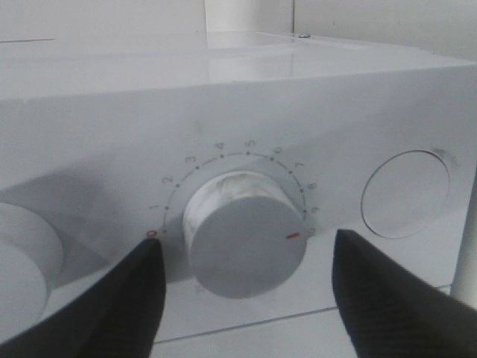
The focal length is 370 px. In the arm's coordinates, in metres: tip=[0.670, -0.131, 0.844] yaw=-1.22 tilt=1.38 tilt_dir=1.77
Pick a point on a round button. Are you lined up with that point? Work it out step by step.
Round button: pixel (406, 194)
Going straight down, the gripper lands at: (239, 262)
Error right in the picture ≈ -0.005 m, ignoring height (the point only appears right of the landing spot because of the viewpoint)
Error up in the picture ≈ 0.019 m
Picture right, in the arm's axes = (cos(yaw), sin(yaw)) = (cos(-1.22), sin(-1.22)) = (0.344, -0.939)
Picture up, in the arm's axes = (-sin(yaw), cos(yaw)) = (0.939, 0.344)
Move = error right × picture right + error up × picture up = -0.005 × (0.344, -0.939) + 0.019 × (0.939, 0.344) = (0.016, 0.011) m
Target = tip + move = (0.670, -0.131) + (0.016, 0.011) = (0.686, -0.120) m
Distance to move = √(0.016² + 0.011²) = 0.019 m
Lined up (within 0.02 m)? 0.019 < 0.02, so yes
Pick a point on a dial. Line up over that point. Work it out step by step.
Dial: pixel (242, 238)
Going straight down, the gripper lands at: (239, 262)
Error right in the picture ≈ 0.009 m
Error up in the picture ≈ 0.012 m
Picture right, in the arm's axes = (cos(yaw), sin(yaw)) = (cos(-1.22), sin(-1.22)) = (0.344, -0.939)
Picture up, in the arm's axes = (-sin(yaw), cos(yaw)) = (0.939, 0.344)
Move = error right × picture right + error up × picture up = 0.009 × (0.344, -0.939) + 0.012 × (0.939, 0.344) = (0.014, -0.004) m
Target = tip + move = (0.670, -0.131) + (0.014, -0.004) = (0.684, -0.135) m
Distance to move = √(0.014² + (-0.004)²) = 0.015 m
Already lined up (within 0.02 m)? 0.015 < 0.02, so yes
